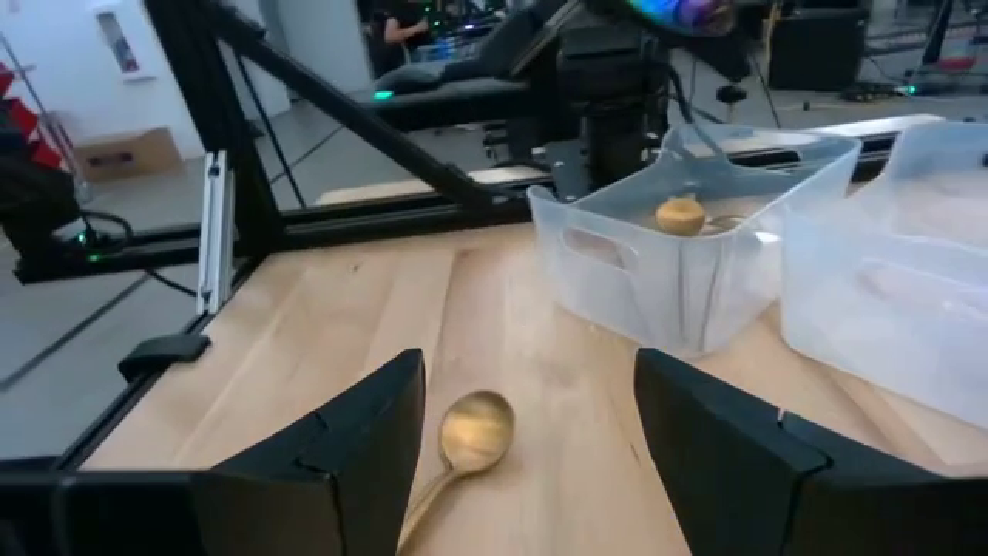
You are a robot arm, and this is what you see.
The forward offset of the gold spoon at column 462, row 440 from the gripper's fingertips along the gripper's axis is 10 centimeters.
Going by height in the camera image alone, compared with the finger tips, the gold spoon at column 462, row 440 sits lower.
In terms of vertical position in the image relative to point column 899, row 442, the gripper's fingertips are further up.
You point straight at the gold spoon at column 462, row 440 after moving 2 centimeters left and 10 centimeters down.
